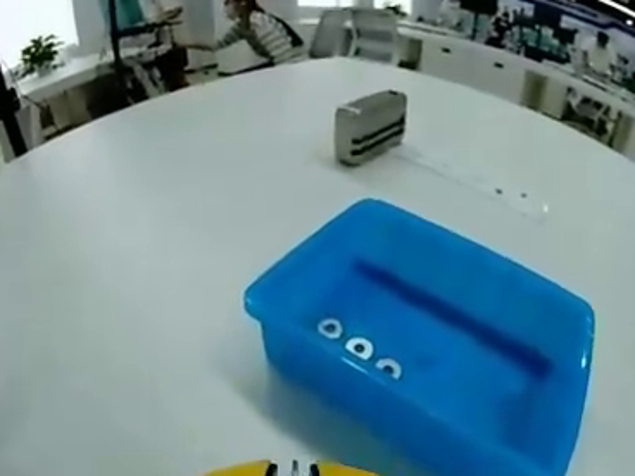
Q1. Does the gap between the lens and pixel (563, 295) exceed 11 centimeters? (yes/no)
A1. yes

Q2. please estimate depth for pixel (109, 30)
Report lengths in centimetres.
A2. 132.9 centimeters

Q3. What's the as-the-crow-flies distance from pixel (465, 154) to pixel (326, 2) in centimetres?
A3. 592.9 centimeters

Q4. How far off is pixel (330, 242) from whoever took this picture in centimetres?
A4. 21.2 centimeters

Q5. Q: distance between pixel (19, 233) and pixel (270, 133) in centimetres?
A5. 33.4 centimeters

